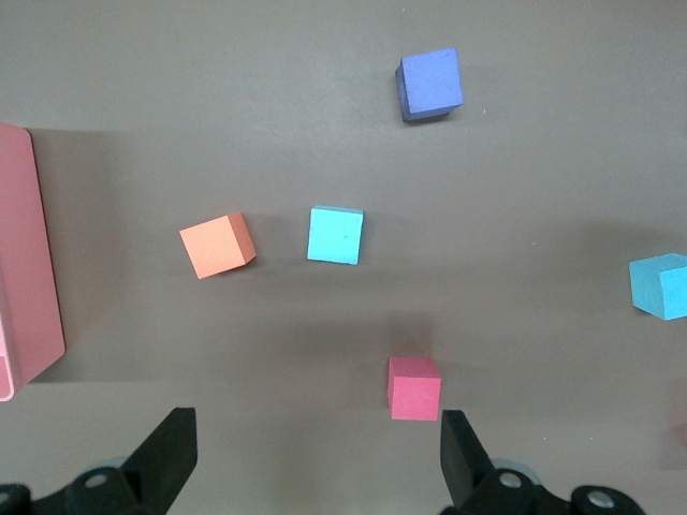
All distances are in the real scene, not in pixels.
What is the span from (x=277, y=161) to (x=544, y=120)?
1.090ft

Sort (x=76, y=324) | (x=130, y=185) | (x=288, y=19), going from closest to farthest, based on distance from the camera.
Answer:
(x=288, y=19)
(x=130, y=185)
(x=76, y=324)

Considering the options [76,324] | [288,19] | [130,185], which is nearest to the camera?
[288,19]

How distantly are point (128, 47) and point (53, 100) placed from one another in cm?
11.5

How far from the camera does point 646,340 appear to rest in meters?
0.564

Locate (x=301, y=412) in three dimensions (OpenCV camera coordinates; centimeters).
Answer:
(-6.5, 21.3, 58.8)

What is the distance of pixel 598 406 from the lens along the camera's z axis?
0.584 metres

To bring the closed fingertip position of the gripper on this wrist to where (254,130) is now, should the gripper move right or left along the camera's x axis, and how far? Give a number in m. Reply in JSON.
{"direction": "left", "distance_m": 0.103}

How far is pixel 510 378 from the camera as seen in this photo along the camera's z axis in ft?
1.889

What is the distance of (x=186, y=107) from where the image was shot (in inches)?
19.86

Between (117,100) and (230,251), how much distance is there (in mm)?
237

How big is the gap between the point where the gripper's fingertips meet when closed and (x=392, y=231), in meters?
0.390

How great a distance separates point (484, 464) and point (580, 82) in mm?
528

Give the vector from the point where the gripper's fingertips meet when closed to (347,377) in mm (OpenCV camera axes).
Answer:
(11, 97, 412)

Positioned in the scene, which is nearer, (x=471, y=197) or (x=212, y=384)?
(x=471, y=197)

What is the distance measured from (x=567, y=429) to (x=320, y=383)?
360 mm

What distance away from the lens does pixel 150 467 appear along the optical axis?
11.5cm

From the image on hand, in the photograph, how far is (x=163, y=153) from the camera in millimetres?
516

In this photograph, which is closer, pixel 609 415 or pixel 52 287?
pixel 52 287

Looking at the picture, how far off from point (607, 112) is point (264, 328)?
51.2 centimetres

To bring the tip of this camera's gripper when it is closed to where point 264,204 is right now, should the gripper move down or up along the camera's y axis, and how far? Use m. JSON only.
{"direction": "up", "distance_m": 0.136}

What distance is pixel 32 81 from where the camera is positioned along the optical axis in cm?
49.9

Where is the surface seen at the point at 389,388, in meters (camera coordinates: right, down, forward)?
(0.058, 0.173, 0.567)

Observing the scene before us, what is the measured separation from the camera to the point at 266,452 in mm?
601

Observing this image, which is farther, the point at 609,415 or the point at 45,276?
the point at 609,415

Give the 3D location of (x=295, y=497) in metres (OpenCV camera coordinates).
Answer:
(-0.076, 0.351, 0.616)

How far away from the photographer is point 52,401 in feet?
1.925
